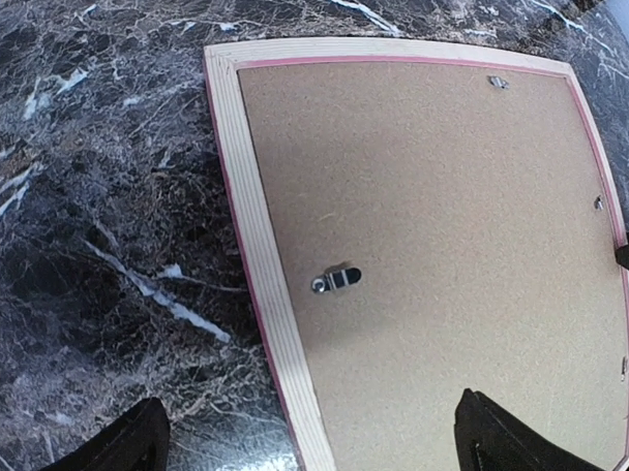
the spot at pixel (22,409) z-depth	0.122 m
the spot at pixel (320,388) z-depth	0.155 m
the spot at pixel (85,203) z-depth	0.148 m
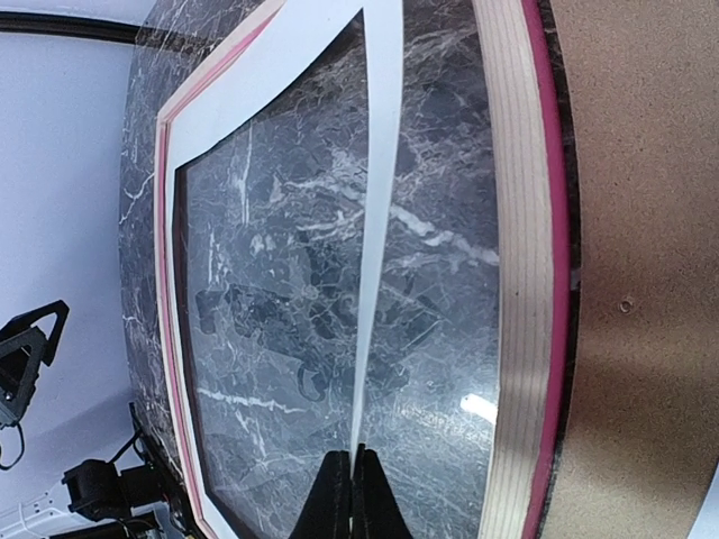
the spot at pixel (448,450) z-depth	0.131 m
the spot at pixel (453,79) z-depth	0.121 m
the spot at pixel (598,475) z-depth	0.087 m
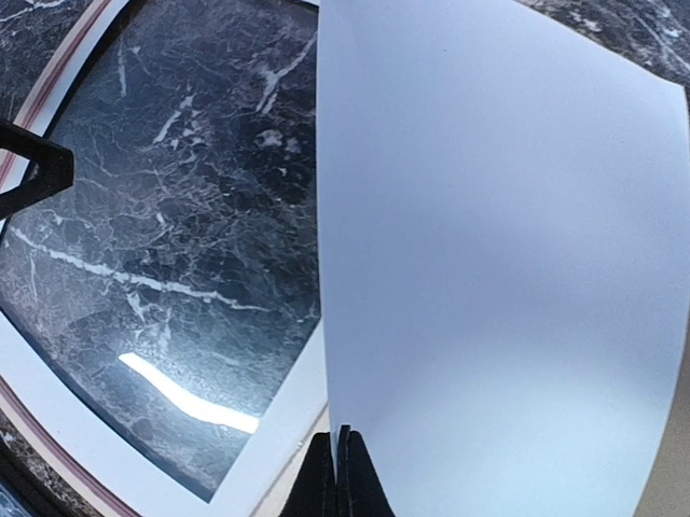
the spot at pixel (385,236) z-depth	0.195 m
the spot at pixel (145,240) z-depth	0.208 m
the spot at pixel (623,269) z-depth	0.178 m
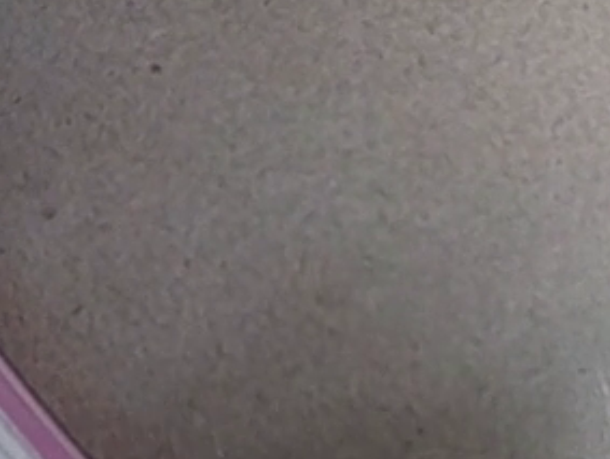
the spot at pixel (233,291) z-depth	0.079 m
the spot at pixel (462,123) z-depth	0.077 m
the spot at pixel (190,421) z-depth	0.080 m
